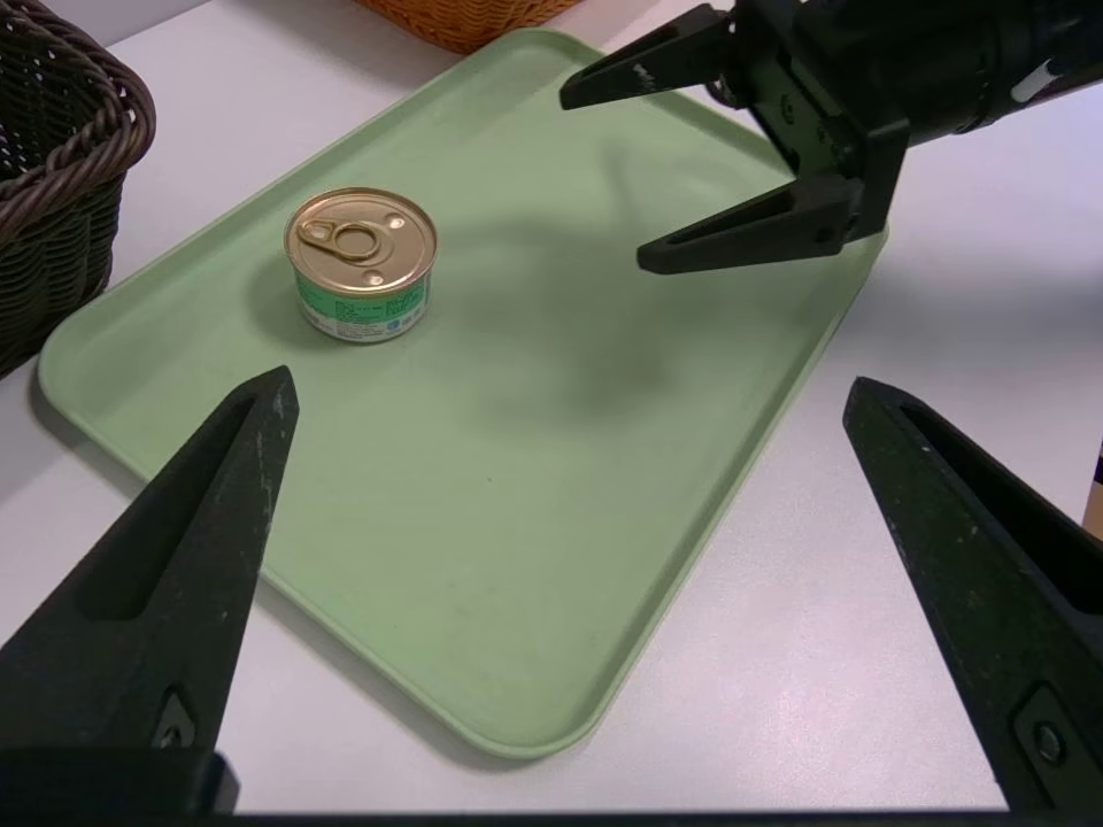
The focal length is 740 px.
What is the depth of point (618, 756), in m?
0.26
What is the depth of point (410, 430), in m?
0.32
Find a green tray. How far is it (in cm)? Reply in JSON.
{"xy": [529, 440], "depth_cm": 32.3}
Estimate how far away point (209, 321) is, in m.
0.34
